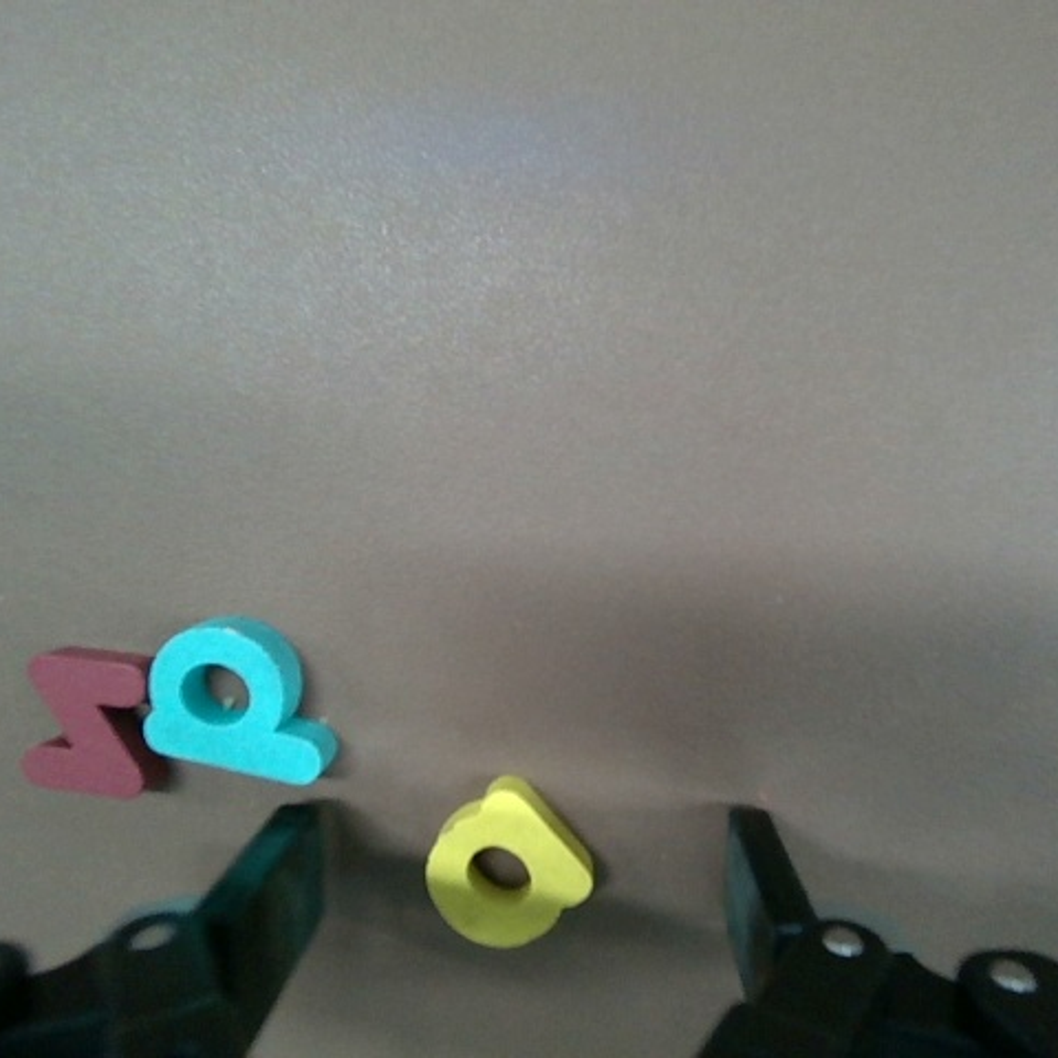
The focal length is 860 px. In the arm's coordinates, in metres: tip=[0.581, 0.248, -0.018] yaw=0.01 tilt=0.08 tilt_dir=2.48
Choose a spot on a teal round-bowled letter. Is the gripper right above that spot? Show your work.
Teal round-bowled letter: pixel (230, 702)
Where the gripper would land: (529, 842)
Offset right in the image ≈ -0.052 m
Offset up in the image ≈ 0.031 m
Image right, in the arm's axes = (cos(yaw), sin(yaw)) = (cos(0.01), sin(0.01)) = (1.000, 0.010)
Image up, in the arm's axes = (-sin(yaw), cos(yaw)) = (-0.010, 1.000)
Move = offset right · image right + offset up · image up = -0.052 · (1.000, 0.010) + 0.031 · (-0.010, 1.000) = (-0.052, 0.030) m
Target = tip + move = (0.581, 0.248) + (-0.052, 0.030) = (0.529, 0.278) m
Length of the move = √((-0.052)² + 0.030²) = 0.060 m
Lined up (within 0.02 m)? 0.060 ≥ 0.02, so no
